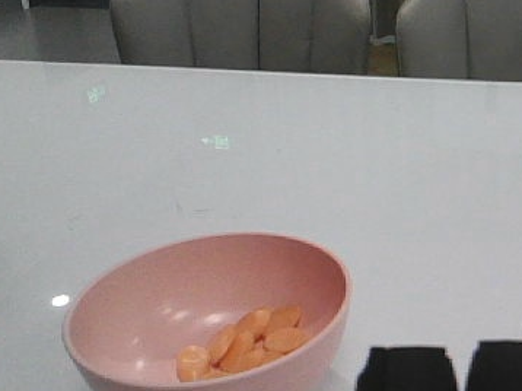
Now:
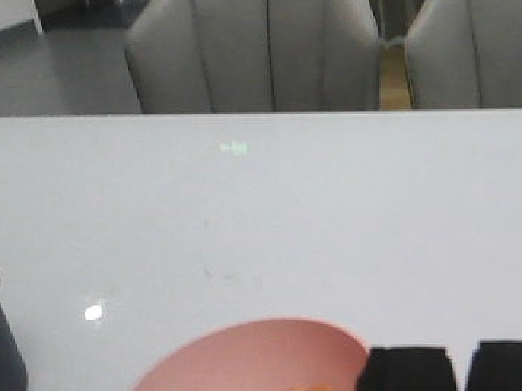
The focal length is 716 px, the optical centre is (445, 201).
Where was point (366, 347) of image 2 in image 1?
[341, 263]
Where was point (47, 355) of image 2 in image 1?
[3, 269]
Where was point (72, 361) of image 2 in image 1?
[29, 276]
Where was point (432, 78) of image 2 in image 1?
[421, 55]
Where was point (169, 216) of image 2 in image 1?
[143, 153]
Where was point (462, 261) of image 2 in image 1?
[444, 210]
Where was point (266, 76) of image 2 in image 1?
[253, 46]
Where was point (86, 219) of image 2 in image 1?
[56, 151]
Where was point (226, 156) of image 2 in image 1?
[207, 104]
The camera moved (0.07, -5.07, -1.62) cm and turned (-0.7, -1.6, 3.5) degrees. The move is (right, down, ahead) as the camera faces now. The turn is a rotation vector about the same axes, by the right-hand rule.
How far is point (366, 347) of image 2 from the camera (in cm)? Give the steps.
In image 1: (341, 263)
Lens distortion: small
With the camera's turn undone = (341, 263) rotated by (0.7, 1.6, -3.5) degrees = (365, 260)
Disparity in y = 260 − 347 = -87 px
Pixels from centre = 260 − 201 = 59 px
Depth = (focal length × move down − pixels from centre × move ahead) / disparity = (716 × (-5.07) − 59 × (-1.62)) / (-87) = (-3630.12 − (-95.58)) / (-87) = -3534.54 / (-87) = 40.6 cm
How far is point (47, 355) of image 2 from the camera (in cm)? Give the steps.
In image 1: (3, 269)
Lens distortion: too large to triangulate
Estimated depth ≈ 50.9 cm
